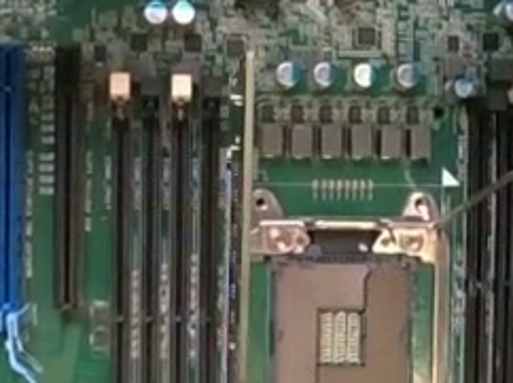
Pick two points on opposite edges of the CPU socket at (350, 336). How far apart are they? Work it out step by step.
Physical size ≈ 6.3 cm
Opposite edges: (270, 336), (446, 336)
Size in pixels = 446 - 270 = 176 px
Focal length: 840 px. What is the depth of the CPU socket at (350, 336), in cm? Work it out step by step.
Distance from the camera = focal length × physical size / size in pixels = 840 × 6.3 / 176 = 30.1 cm
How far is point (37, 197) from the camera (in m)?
0.29
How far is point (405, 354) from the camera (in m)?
0.29
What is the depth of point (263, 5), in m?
0.29
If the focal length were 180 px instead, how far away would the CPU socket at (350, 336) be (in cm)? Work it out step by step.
Distance from the camera = focal length × physical size / size in pixels = 180 × 6.3 / 176 = 6.4 cm
